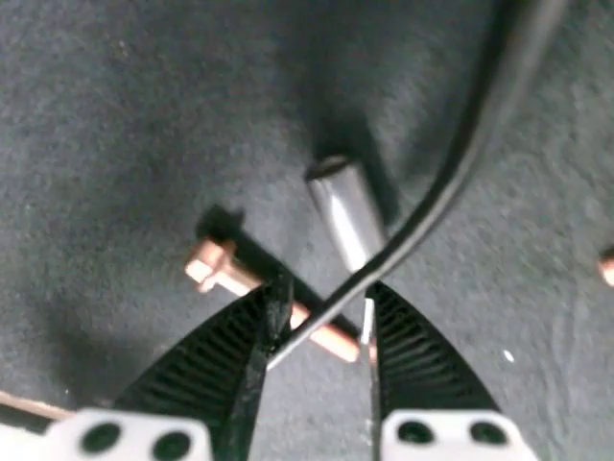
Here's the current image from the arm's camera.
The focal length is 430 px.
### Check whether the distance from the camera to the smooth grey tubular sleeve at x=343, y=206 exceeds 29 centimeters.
no

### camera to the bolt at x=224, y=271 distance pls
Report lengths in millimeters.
That's 153 millimeters.

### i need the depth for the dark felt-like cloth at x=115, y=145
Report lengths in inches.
Its depth is about 5.7 inches.

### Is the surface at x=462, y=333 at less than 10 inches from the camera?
yes

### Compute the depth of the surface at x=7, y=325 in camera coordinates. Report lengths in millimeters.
Somewhere near 189 millimeters.

